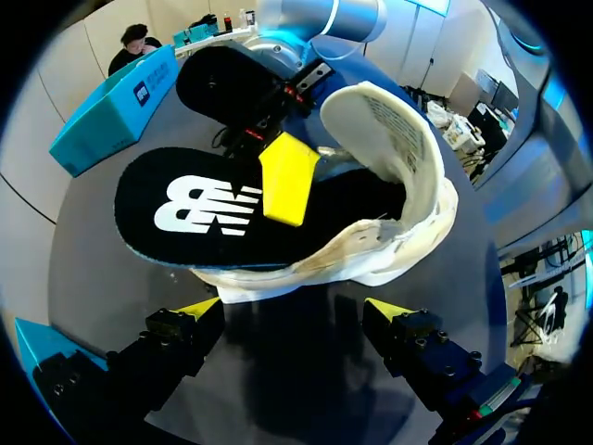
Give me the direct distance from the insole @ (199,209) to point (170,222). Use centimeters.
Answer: 1.4 cm
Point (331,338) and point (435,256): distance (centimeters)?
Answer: 16.3 cm
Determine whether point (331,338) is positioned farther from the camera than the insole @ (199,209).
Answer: yes
